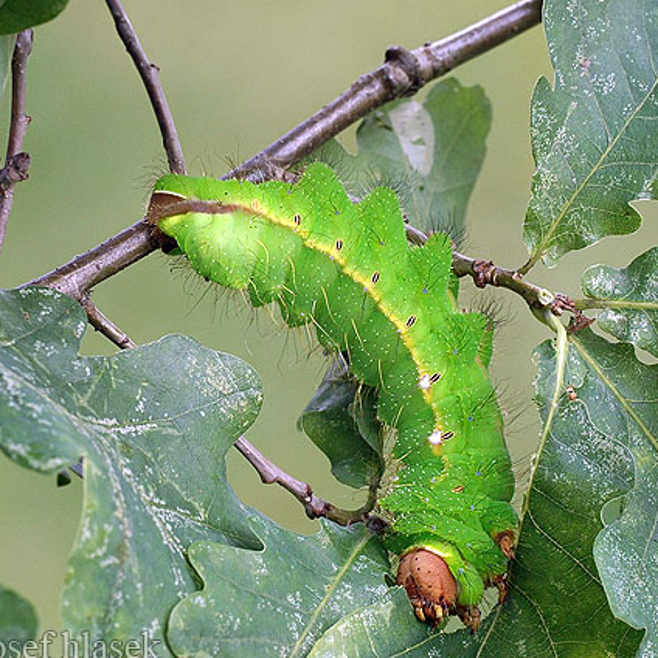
Guess the length of the thin twig located at 242,444. Use millimetres. 46 millimetres
Looking at this photo, what's the depth of the thin twig located at 242,444 (millimetres)? 205 millimetres
